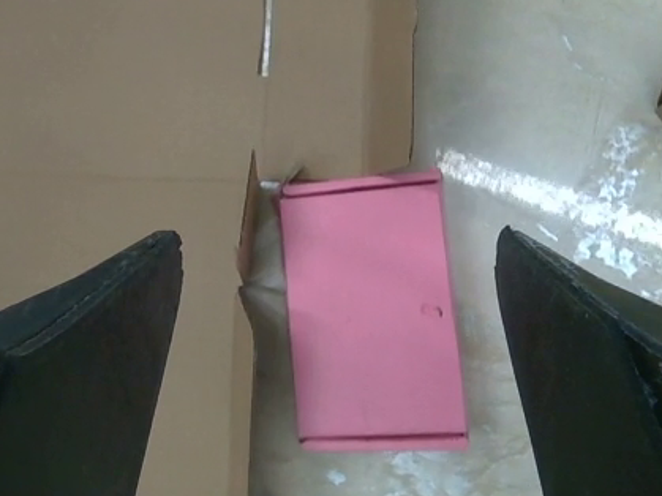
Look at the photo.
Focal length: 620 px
to line up with the cardboard at (x=41, y=49), should the gripper go left or right?
left
Straight-line from the fingertips, is the pink block at (x=368, y=286) further than 20 cm away? Write 1 for yes and 0 for no.
0
Take the cardboard at (x=41, y=49) as the reference point: in the frame, is the pink block at (x=368, y=286) up or down from it?
down
